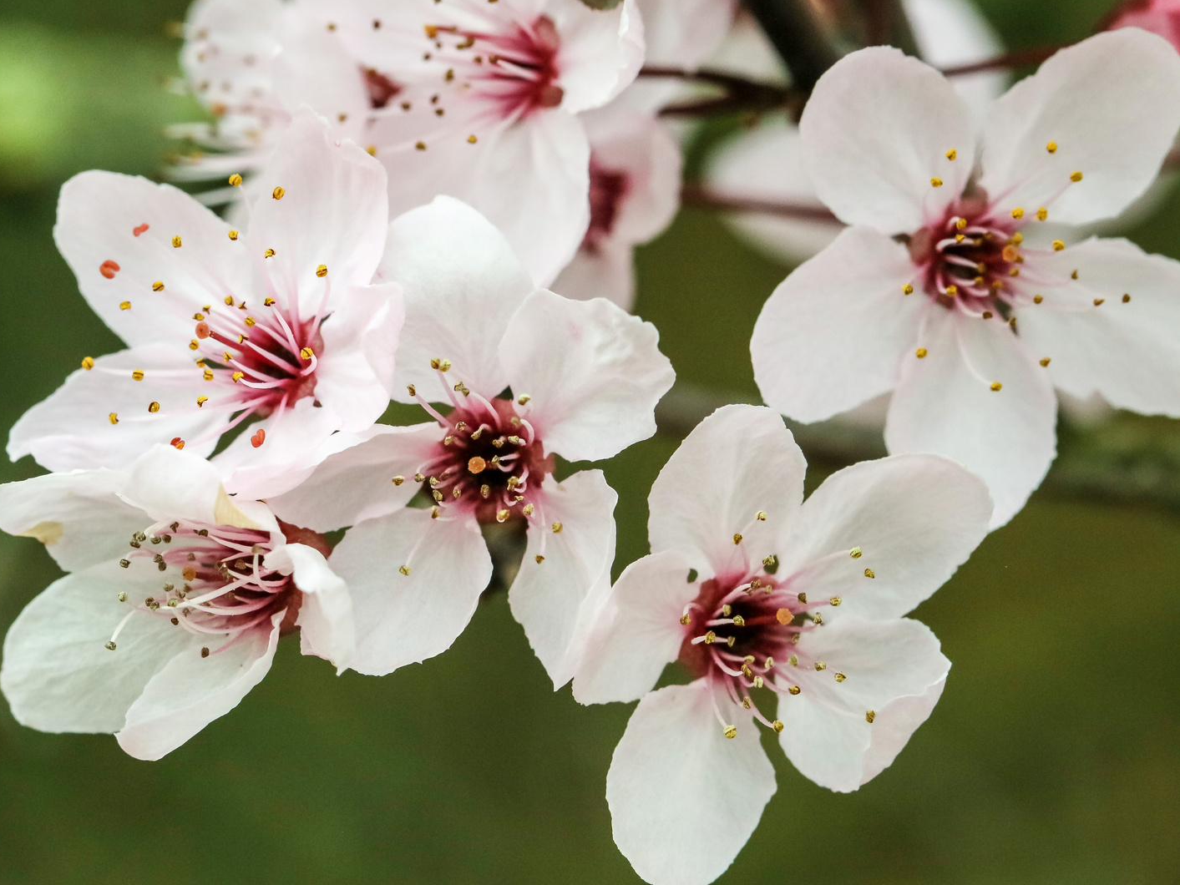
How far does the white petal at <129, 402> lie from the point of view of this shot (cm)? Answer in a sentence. In this image, the depth of the white petal at <129, 402> is roughly 10 cm.
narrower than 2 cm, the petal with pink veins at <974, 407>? yes
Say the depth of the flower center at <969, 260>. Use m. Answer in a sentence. The distance from the camera to the flower center at <969, 260> is 0.10 m.
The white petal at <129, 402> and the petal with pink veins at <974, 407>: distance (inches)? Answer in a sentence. The direct distance between the white petal at <129, 402> and the petal with pink veins at <974, 407> works out to 2 in.
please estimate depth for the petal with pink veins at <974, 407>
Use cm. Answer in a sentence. From where the picture was taken, the petal with pink veins at <974, 407> is about 10 cm away.
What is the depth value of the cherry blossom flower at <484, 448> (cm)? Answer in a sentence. The depth of the cherry blossom flower at <484, 448> is 10 cm.
